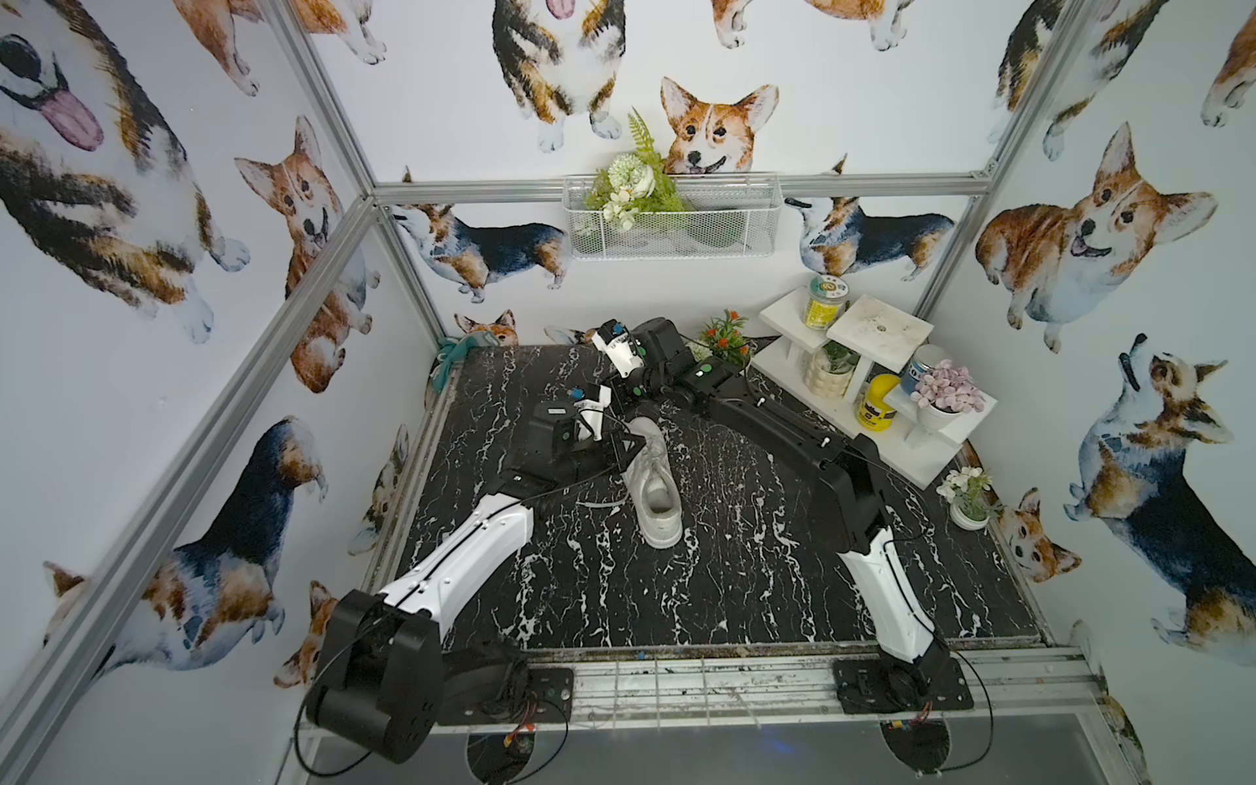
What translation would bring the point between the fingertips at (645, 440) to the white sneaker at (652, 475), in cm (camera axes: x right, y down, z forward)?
1.1, 7.4, 7.8
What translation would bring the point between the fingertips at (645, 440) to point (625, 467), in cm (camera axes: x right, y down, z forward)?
-2.7, 2.9, -9.9
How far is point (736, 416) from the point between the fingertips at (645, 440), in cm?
22.5
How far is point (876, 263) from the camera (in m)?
1.118
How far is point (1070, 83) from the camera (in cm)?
79.9
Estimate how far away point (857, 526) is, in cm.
58.3
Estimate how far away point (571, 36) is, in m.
0.769
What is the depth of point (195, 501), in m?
0.540
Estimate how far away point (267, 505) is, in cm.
69.3
